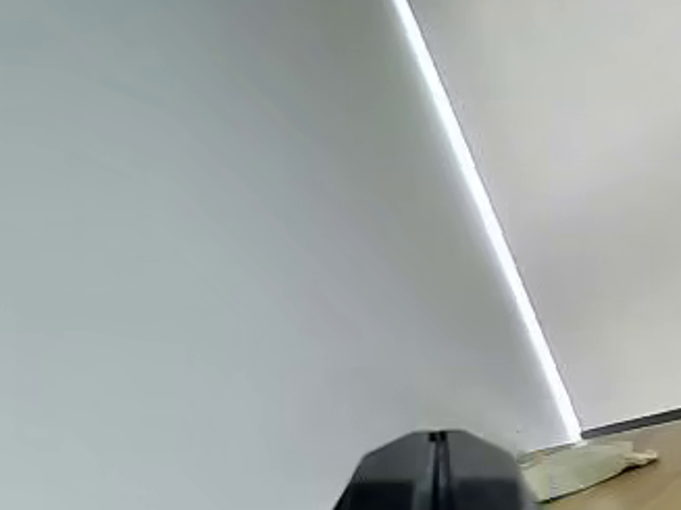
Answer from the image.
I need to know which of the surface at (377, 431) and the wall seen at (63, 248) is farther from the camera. The surface at (377, 431).
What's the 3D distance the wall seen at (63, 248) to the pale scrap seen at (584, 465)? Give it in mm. 649mm.
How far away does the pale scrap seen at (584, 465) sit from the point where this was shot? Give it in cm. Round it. 73cm.
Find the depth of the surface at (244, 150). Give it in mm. 891mm.
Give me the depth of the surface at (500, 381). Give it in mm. 983mm.
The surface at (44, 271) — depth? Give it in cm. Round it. 71cm.
